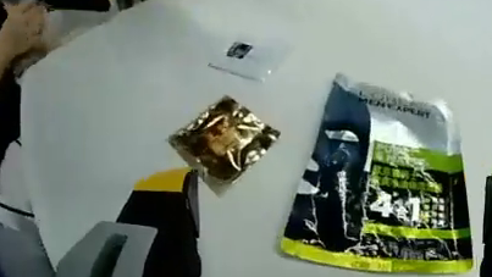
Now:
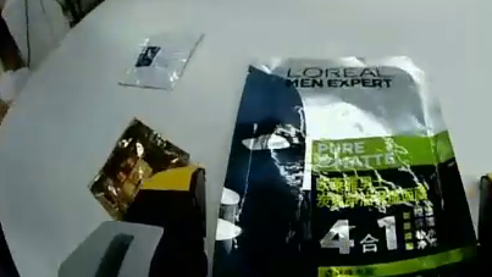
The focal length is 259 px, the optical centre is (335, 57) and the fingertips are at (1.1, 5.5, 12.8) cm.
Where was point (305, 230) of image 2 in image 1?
[362, 196]
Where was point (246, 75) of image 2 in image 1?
[330, 87]
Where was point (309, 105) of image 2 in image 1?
[374, 117]
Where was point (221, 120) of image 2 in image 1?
[307, 113]
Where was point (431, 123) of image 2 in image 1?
[451, 147]
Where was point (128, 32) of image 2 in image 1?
[214, 22]
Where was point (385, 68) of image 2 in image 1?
[426, 105]
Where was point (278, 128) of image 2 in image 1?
[351, 128]
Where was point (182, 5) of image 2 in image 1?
[262, 11]
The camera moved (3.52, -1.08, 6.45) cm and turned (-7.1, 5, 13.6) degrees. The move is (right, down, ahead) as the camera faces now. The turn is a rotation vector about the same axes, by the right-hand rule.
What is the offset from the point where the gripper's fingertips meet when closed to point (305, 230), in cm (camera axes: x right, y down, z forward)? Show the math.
Match in image 1: (362, 196)
Lens distortion: too large to triangulate
Depth ≈ 9.4 cm
Right of the camera ≈ -1.3 cm
Down from the camera ≈ 7.6 cm
Offset = (right, down, depth) − fingertips = (-1.3, 7.6, 9.4) − (1.1, 5.5, 12.8) = (-2.4, 2.1, -3.4) cm
Is that point where the fingertips would close? no
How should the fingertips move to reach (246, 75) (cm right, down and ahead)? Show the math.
Match in image 1: (330, 87)
Lens distortion: small
With the camera's turn undone = (330, 87) rotated by (7.1, -5, -13.6) degrees = (311, 58)
Parallax in x = 311 − 246 = 65 px
Pixels from centre = 311 − 335 = -24 px
Depth = (focal length × move right − pixels from centre × move ahead) ÷ parallax = (259 × 3.52 − (-24) × 6.45) ÷ 65 = (911.68 − (-154.8)) ÷ 65 = 1066.48 ÷ 65 = 16.4 cm
Right of the camera ≈ -6.0 cm
Down from the camera ≈ 1.2 cm
Offset = (right, down, depth) − fingertips = (-6.0, 1.2, 16.4) − (1.1, 5.5, 12.8) = (-7.1, -4.3, 3.6) cm
Is that point where the fingertips would close? no
